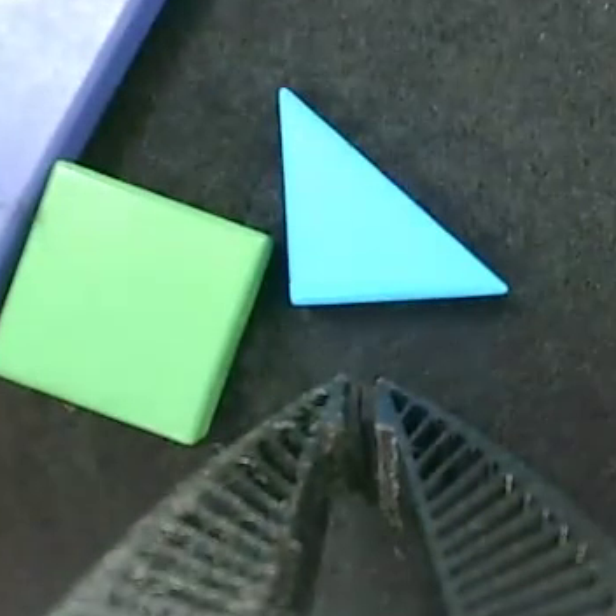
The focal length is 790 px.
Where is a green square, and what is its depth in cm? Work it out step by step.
Location: (130, 303)
Endpoints: (20, 264), (239, 344)
Size in the image = √((239 − 20)² + (344 − 264)²) = 233 px
Real size ≈ 3.8 cm
Distance = focal length × real size ÷ size in the image = 790 × 3.8 ÷ 233 = 12.9 cm
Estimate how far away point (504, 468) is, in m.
0.107
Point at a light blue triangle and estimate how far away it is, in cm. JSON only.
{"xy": [357, 226], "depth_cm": 12.8}
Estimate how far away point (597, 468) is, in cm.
13.6
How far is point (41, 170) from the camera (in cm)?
13.1
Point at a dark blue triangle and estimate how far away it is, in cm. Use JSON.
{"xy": [18, 58], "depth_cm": 12.9}
